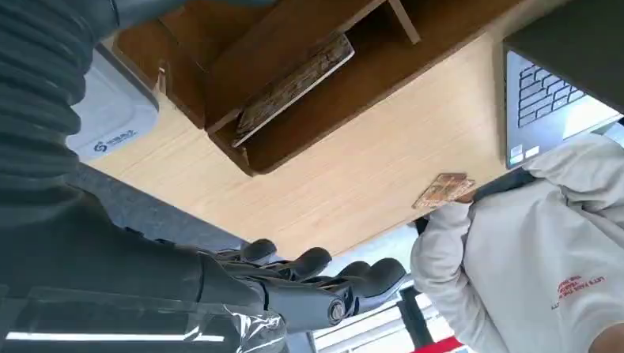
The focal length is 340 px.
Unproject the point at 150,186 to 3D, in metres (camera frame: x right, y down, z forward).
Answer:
(-0.170, 0.011, 0.357)

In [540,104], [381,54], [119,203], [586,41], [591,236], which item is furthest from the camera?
[119,203]

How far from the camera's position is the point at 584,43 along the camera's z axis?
0.866 feet

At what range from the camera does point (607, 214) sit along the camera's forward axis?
2.597 feet

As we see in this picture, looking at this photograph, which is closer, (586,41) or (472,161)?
(586,41)

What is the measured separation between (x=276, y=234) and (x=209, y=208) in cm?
13.1

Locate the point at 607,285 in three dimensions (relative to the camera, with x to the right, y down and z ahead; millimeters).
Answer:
(644, 238, 736)

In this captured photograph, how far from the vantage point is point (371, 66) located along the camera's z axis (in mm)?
162

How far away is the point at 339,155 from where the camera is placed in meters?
0.402

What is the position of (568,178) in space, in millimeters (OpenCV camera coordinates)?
(592, 5, 785)

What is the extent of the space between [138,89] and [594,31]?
0.350 meters

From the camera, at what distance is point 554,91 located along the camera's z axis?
393mm

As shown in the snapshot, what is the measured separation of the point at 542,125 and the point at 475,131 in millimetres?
94

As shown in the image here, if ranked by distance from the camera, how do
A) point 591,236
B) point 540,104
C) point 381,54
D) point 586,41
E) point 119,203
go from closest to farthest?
point 381,54 < point 586,41 < point 540,104 < point 591,236 < point 119,203

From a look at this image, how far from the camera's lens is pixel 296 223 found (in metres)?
0.501

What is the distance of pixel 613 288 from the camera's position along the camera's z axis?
0.729 metres

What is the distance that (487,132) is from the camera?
17.54 inches

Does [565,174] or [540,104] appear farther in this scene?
[565,174]

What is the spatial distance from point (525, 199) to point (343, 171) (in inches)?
24.10

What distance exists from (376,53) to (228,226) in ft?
1.149

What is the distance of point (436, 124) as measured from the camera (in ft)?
1.317

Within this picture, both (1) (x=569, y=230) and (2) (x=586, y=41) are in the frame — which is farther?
(1) (x=569, y=230)

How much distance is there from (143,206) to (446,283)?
4.375 ft
